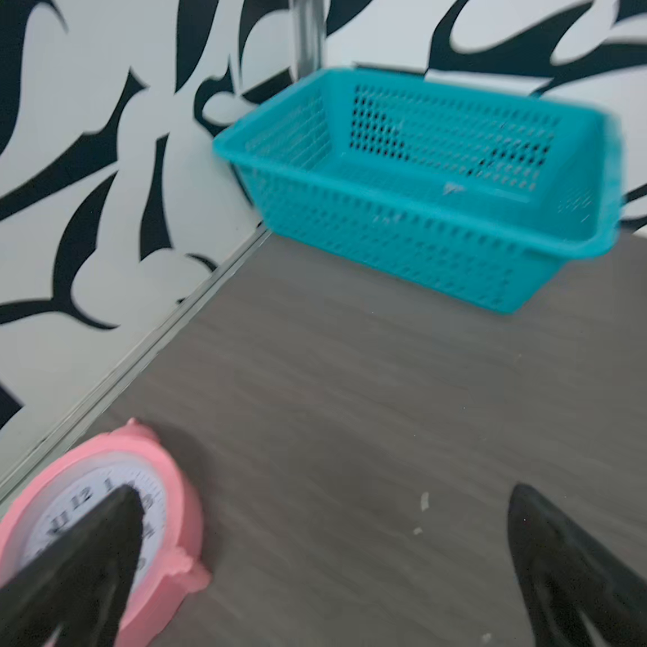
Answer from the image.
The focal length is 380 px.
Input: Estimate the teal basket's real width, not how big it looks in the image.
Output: 33.7 cm
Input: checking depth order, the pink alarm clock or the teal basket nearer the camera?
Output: the pink alarm clock
